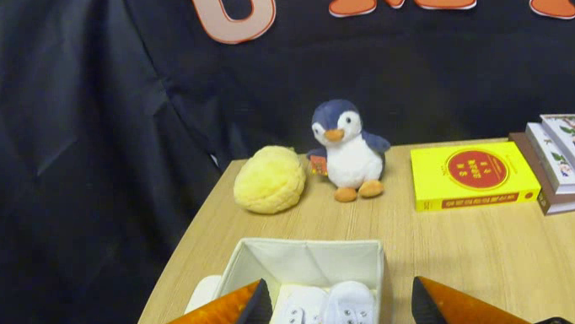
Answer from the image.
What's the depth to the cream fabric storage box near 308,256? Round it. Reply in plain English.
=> In this image, the depth of the cream fabric storage box near 308,256 is roughly 13in.
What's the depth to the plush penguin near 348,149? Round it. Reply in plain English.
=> In this image, the depth of the plush penguin near 348,149 is roughly 21in.
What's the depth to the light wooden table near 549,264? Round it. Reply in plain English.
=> In this image, the depth of the light wooden table near 549,264 is roughly 11in.
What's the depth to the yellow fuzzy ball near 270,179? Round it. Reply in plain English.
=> In this image, the depth of the yellow fuzzy ball near 270,179 is roughly 22in.
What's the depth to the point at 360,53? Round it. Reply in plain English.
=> In this image, the depth of the point at 360,53 is roughly 26in.
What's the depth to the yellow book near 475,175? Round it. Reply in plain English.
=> In this image, the depth of the yellow book near 475,175 is roughly 18in.
